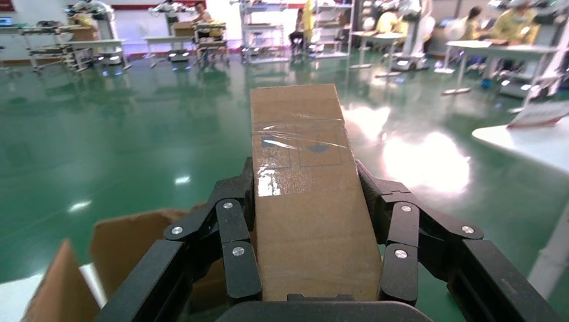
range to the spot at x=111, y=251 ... 38.1 centimeters.
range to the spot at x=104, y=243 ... 37.5 centimeters.
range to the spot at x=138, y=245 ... 39.3 centimeters.
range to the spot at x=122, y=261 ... 39.1 centimeters.
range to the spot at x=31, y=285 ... 50.9 centimeters.
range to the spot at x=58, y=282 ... 30.4 centimeters.
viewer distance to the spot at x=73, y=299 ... 33.4 centimeters.
